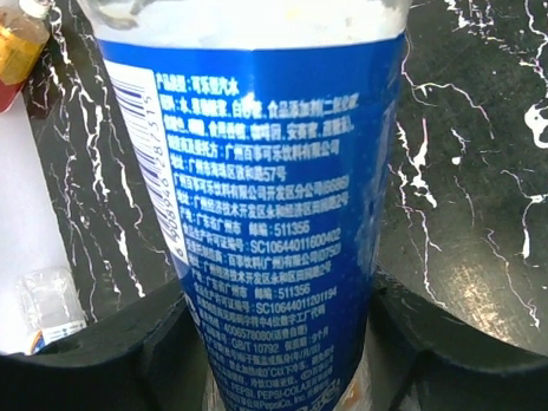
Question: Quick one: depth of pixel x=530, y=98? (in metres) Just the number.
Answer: 0.291

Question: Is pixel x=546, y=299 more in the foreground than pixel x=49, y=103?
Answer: yes

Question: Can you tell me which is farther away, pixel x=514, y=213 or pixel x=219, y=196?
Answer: pixel x=514, y=213

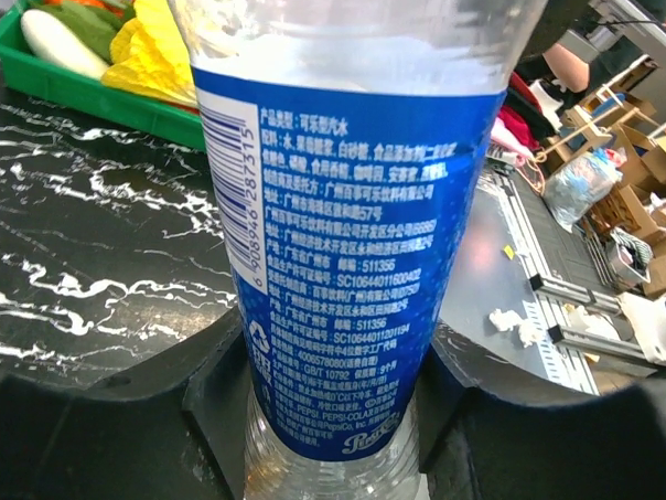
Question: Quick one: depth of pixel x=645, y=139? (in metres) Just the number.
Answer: 3.416

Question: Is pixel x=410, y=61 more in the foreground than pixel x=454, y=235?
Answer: yes

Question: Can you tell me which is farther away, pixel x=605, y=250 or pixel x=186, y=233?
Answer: pixel x=605, y=250

